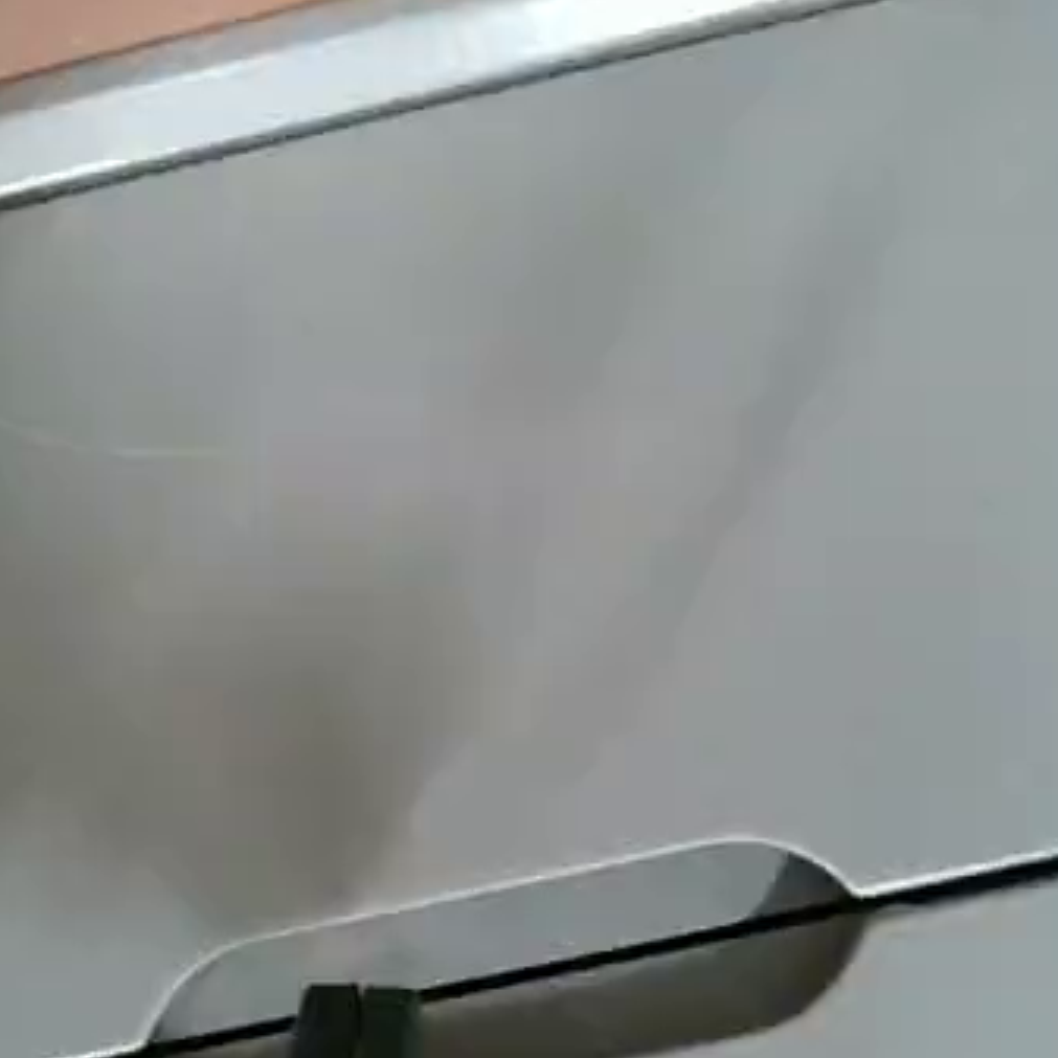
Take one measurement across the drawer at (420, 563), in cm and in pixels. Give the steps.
True span ≈ 13.2 cm
Edge pixels: (324, 131), (492, 882)
Span in the image = √((492 - 324)² + (882 - 131)²) = 770 px
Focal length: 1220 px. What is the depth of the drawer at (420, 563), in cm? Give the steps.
Distance = focal length · true span / span in the image = 1220 · 13.2 / 770 = 20.9 cm
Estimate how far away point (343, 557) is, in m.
0.20
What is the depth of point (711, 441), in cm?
19.5
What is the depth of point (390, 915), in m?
0.19
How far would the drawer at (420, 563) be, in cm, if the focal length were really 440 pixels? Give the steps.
Distance = focal length · true span / span in the image = 440 · 13.2 / 770 = 7.5 cm
